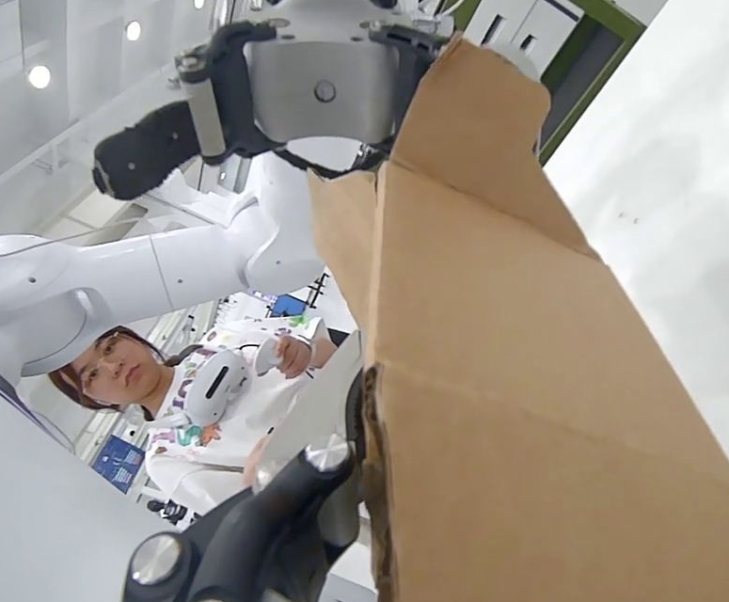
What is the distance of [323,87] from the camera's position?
176 mm

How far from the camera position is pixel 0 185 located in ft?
13.412

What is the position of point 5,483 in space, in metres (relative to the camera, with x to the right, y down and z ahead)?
(-0.270, 0.136, 0.336)

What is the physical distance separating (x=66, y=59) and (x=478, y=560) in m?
5.408

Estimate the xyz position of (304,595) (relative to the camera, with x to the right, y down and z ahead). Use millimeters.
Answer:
(-10, 49, 73)

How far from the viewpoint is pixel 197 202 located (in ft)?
16.672

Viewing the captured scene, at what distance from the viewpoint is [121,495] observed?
1.431 ft

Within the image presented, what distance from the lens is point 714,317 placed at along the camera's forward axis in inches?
9.31

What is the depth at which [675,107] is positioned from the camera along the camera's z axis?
12.90 inches

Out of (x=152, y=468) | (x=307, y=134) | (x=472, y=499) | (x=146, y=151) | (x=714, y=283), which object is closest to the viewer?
(x=472, y=499)

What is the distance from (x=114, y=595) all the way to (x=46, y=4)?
5174 mm

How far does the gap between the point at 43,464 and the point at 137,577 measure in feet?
1.290

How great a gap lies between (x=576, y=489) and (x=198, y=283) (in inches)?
19.67

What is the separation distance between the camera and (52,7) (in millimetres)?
3931

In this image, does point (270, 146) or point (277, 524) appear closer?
point (277, 524)

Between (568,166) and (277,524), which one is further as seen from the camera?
(568,166)

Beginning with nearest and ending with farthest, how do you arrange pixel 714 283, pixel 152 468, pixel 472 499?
pixel 472 499
pixel 714 283
pixel 152 468

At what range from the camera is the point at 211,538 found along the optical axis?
0.071 meters

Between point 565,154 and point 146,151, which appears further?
point 565,154

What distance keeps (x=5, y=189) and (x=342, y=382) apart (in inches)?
206.73

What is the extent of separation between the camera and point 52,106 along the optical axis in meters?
4.376

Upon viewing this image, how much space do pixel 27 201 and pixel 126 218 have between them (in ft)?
2.777

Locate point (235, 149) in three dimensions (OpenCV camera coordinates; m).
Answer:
(-0.051, -0.062, 0.184)
